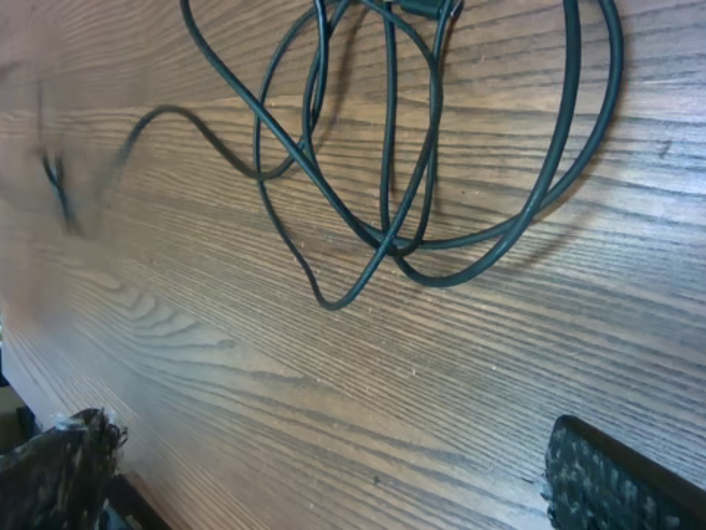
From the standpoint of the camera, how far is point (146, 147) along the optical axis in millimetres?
397

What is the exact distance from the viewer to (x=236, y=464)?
347 mm

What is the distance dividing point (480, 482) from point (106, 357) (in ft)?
1.354

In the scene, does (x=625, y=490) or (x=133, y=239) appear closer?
(x=625, y=490)

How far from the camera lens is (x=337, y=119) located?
0.257 metres

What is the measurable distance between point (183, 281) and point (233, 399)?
10.2 cm

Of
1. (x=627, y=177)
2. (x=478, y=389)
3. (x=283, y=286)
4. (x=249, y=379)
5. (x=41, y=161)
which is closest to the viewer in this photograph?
(x=627, y=177)

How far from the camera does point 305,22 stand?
0.268 metres

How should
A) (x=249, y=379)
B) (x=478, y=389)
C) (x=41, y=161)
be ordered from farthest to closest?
(x=41, y=161), (x=249, y=379), (x=478, y=389)

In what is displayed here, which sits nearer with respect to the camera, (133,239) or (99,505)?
(99,505)

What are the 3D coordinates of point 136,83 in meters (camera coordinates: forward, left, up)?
(0.402, 0.186, 0.156)

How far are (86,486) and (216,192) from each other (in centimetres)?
27.5

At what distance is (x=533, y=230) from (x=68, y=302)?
54.5 cm

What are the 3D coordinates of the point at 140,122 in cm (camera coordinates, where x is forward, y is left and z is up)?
(40.1, 18.2, 12.2)

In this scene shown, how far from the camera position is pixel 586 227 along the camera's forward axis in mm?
182

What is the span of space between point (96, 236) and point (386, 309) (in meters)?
0.369

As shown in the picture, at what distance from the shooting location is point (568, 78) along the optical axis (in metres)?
0.180

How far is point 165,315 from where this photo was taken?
39.8 cm

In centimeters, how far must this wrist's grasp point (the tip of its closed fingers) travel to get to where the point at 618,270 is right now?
13.3

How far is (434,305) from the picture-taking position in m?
0.227

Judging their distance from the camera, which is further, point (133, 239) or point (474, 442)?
point (133, 239)

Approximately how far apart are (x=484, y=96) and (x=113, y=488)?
0.488 meters

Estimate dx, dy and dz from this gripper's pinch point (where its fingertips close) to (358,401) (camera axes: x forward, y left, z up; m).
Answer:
(0.169, -0.006, -0.041)

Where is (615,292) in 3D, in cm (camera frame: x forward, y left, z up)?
(17.7, -9.6, -1.0)

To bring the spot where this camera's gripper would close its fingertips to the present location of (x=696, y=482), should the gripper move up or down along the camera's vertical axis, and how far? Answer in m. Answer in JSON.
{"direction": "down", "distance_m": 0.040}

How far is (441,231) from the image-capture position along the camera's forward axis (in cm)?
22.2

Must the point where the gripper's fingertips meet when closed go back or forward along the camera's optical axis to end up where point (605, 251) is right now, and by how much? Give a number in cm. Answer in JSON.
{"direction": "forward", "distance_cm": 8.3}
